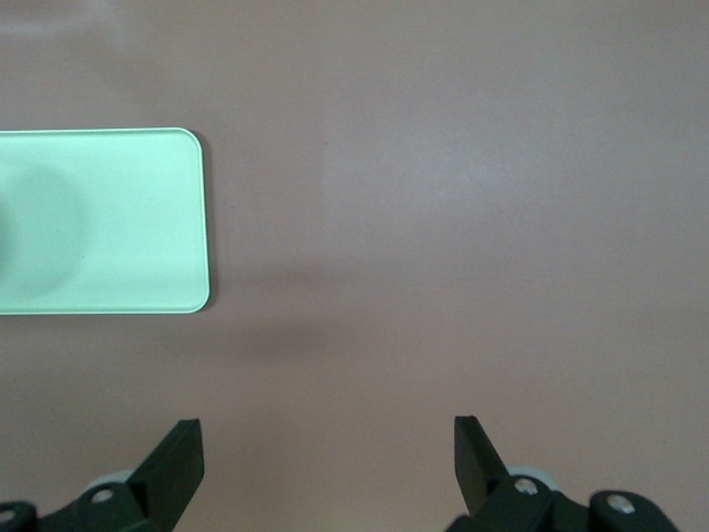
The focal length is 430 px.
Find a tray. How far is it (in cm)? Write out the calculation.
Location: (104, 224)
Edges: (104, 130), (104, 313)
Size in pixels = 313 - 130 = 183 px
Actual size ≈ 26.8 cm
Depth = focal length * actual size / size in pixels = 430 * 26.8 / 183 = 63.0 cm
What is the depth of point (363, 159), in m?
0.605
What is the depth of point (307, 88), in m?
0.594
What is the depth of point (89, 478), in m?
0.687
